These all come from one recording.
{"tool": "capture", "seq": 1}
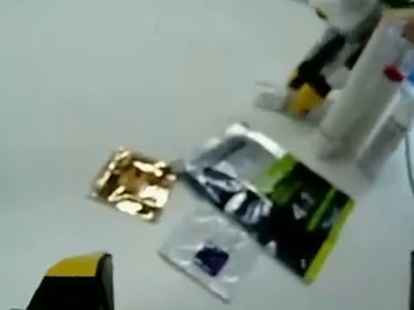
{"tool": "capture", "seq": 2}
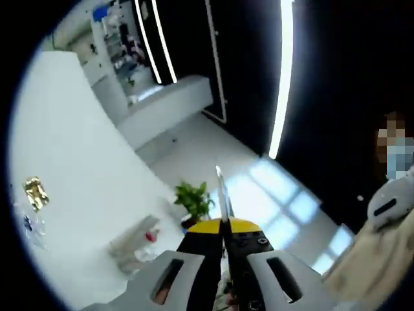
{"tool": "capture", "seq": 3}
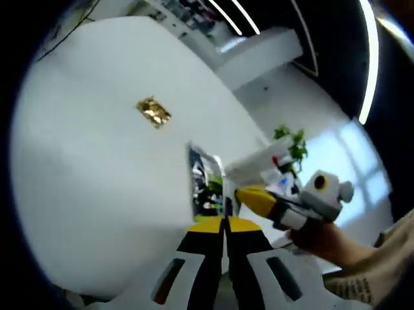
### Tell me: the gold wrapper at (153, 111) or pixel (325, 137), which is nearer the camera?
The gold wrapper at (153, 111) is the nearer one.

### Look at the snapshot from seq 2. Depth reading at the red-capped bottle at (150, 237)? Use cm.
Close to 25.9 cm.

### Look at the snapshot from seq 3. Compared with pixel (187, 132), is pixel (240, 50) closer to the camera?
no

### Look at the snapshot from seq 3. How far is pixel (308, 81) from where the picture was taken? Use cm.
It's roughly 229.3 cm from the lens.

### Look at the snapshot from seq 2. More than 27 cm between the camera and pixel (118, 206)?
yes

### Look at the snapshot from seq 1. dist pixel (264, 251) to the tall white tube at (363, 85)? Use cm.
~18.7 cm

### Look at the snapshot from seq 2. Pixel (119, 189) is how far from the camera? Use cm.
Roughly 47.1 cm.

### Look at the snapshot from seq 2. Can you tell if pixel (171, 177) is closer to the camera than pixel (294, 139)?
no

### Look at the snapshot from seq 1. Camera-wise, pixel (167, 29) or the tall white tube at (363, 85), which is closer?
The tall white tube at (363, 85), it seems.

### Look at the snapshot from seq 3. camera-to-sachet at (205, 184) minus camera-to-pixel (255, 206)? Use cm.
10.5 cm more distance.

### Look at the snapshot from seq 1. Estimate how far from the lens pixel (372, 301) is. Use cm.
Looks like 18.4 cm.

